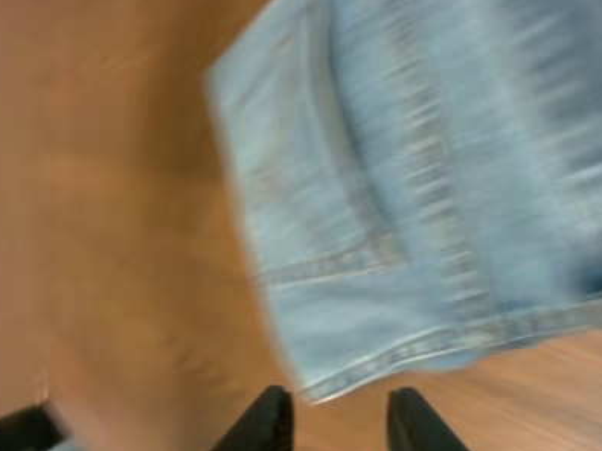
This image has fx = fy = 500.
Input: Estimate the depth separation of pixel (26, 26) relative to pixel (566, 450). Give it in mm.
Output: about 575 mm
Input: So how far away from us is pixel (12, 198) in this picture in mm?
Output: about 824 mm
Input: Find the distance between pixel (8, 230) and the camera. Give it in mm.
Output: about 829 mm
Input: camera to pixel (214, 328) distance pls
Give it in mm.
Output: about 428 mm
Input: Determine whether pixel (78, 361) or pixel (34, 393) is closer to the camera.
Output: pixel (78, 361)
